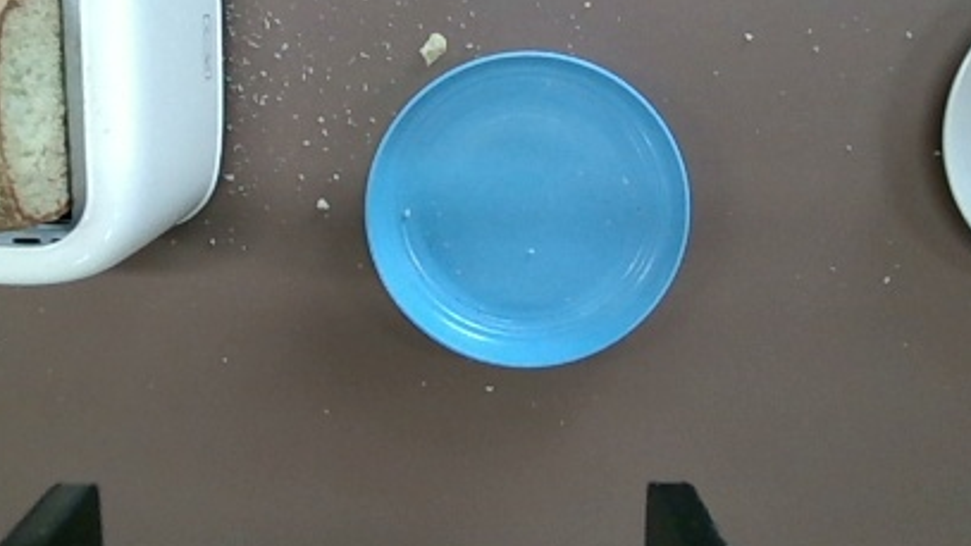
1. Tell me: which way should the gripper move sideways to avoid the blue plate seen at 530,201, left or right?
left
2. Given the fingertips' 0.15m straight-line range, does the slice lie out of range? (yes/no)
yes
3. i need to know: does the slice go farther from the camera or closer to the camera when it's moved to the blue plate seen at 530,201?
farther
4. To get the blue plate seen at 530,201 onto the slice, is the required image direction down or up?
up
